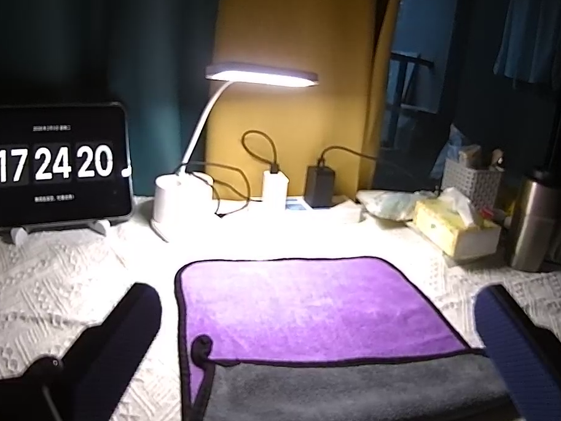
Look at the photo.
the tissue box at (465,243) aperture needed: 61mm
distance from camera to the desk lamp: 532mm
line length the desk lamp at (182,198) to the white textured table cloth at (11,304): 294mm
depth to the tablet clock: 452mm
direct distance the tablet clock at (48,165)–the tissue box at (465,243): 631mm
